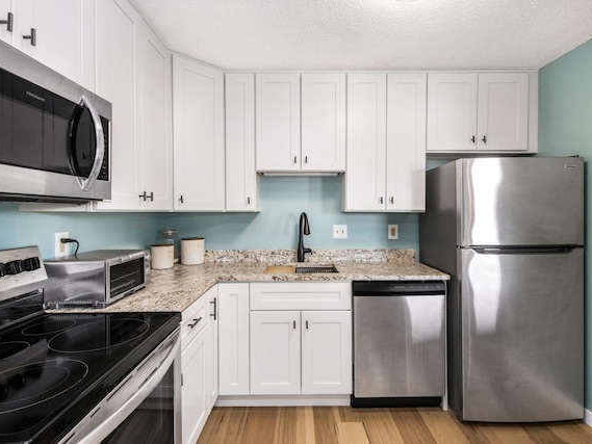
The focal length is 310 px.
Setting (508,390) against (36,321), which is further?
(508,390)

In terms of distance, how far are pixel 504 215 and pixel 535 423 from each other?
4.33 feet

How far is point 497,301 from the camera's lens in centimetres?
187

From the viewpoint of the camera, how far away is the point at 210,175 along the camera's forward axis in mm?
2293

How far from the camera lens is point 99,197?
1.26 meters

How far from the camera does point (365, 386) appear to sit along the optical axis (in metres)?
2.02

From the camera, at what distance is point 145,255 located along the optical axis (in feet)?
5.33

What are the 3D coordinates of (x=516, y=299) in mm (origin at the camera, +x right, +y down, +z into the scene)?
(1340, 474, 1860)

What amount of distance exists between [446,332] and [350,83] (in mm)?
1864

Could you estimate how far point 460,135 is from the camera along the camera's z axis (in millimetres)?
2284

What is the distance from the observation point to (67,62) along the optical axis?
45.6 inches

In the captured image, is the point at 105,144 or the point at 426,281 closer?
the point at 105,144

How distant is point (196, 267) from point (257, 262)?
0.49m

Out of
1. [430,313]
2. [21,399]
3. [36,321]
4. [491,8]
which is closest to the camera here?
[21,399]

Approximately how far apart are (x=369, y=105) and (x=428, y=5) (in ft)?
2.54

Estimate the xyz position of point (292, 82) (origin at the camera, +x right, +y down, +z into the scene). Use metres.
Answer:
(-0.02, -1.03, 2.31)

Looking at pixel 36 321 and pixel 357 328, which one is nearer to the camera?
pixel 36 321

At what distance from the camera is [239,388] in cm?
206

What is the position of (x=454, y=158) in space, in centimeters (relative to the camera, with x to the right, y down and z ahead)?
(130, -52, 252)

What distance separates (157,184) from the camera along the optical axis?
194cm

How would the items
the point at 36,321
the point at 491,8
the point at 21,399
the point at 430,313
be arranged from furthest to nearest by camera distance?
1. the point at 430,313
2. the point at 491,8
3. the point at 36,321
4. the point at 21,399

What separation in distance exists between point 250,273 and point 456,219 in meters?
1.36

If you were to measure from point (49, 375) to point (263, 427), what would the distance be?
1464mm
